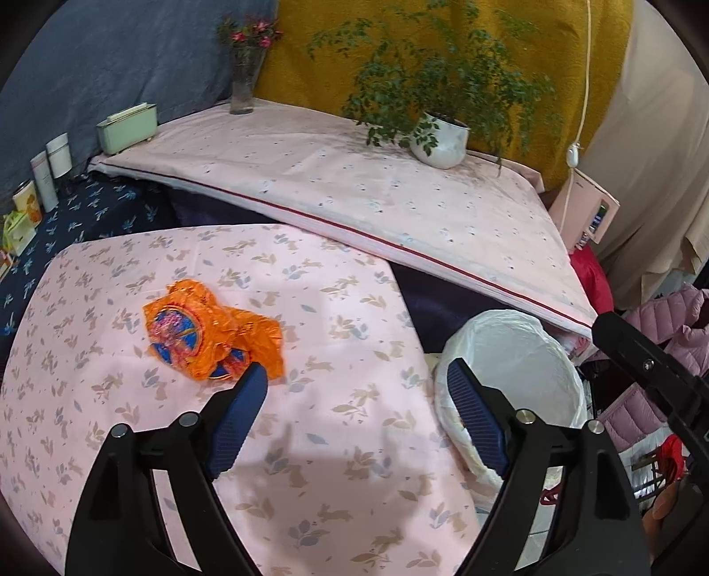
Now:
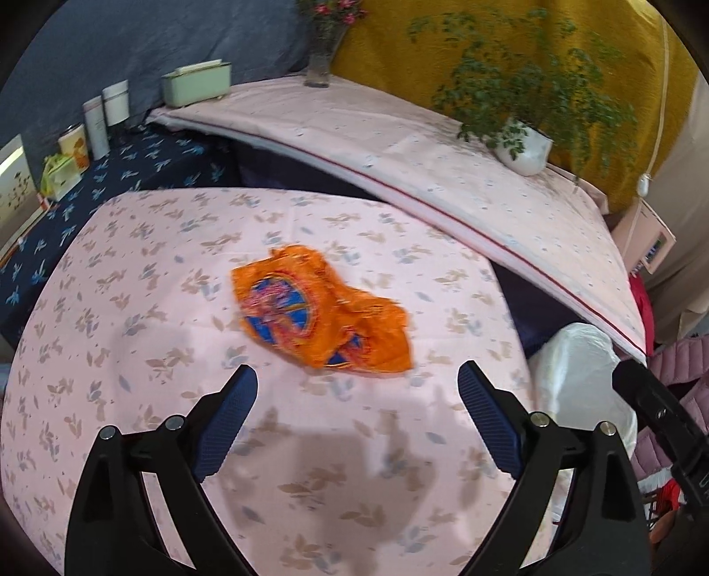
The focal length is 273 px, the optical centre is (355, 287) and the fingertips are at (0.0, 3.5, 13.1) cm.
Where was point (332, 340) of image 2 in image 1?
[211, 356]
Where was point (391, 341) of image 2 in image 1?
[265, 353]
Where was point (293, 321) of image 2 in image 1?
[186, 343]
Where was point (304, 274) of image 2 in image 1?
[192, 304]
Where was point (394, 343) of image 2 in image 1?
[268, 354]
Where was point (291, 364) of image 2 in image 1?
[190, 379]
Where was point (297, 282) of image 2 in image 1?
[187, 310]
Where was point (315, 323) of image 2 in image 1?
[201, 343]
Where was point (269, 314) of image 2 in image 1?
[168, 340]
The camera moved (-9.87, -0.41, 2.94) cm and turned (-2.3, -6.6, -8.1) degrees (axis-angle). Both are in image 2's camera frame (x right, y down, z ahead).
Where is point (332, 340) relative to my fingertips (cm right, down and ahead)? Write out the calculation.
Same point in image 1: (211, 356)
Lens distortion: too large to triangulate
Depth: about 22.2 cm
Right of the camera = (x - centre x) * depth / focal length = (332 - 355) * 22.2 / 273 = -1.9 cm
Down from the camera = (y - centre y) * depth / focal length = (340 - 287) * 22.2 / 273 = 4.3 cm
From the fingertips = (right, down, depth) - fingertips = (-1.9, 4.3, 22.2) - (0.0, 3.5, 13.1) = (-1.9, 0.8, 9.1) cm
Would the fingertips close on that exact spot? no
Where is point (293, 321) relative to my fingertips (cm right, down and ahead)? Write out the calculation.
Same point in image 1: (186, 343)
Lens distortion: too large to triangulate
Depth: about 22.6 cm
Right of the camera = (x - centre x) * depth / focal length = (293 - 355) * 22.6 / 273 = -5.1 cm
Down from the camera = (y - centre y) * depth / focal length = (321 - 287) * 22.6 / 273 = 2.8 cm
From the fingertips = (right, down, depth) - fingertips = (-5.1, 2.8, 22.6) - (0.0, 3.5, 13.1) = (-5.1, -0.7, 9.5) cm
Would the fingertips close on that exact spot? no
